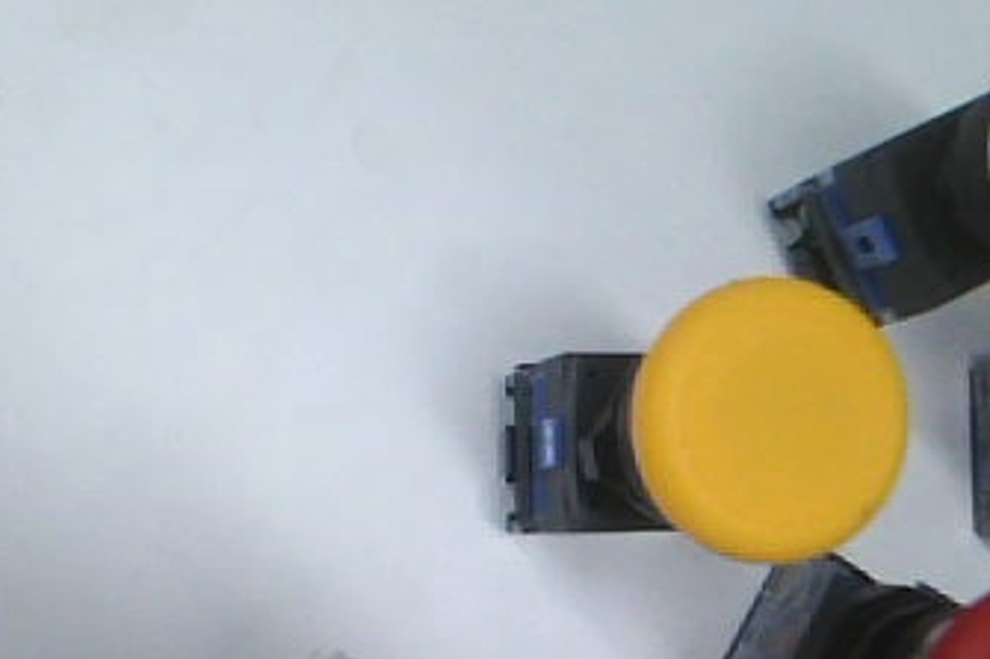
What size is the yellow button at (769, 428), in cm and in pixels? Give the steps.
Actual size ≈ 3.7 cm
Edges: (769, 279), (769, 560)
Apparent size = 560 - 279 = 281 px
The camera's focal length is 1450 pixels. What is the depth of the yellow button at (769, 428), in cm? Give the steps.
Depth = focal length * actual size / apparent size = 1450 * 3.7 / 281 = 19.1 cm
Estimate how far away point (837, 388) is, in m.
0.19
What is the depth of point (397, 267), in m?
0.26
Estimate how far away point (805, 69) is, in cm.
27.4
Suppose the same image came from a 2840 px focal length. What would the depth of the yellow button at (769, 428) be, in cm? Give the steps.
Depth = focal length * actual size / apparent size = 2840 * 3.7 / 281 = 37.4 cm
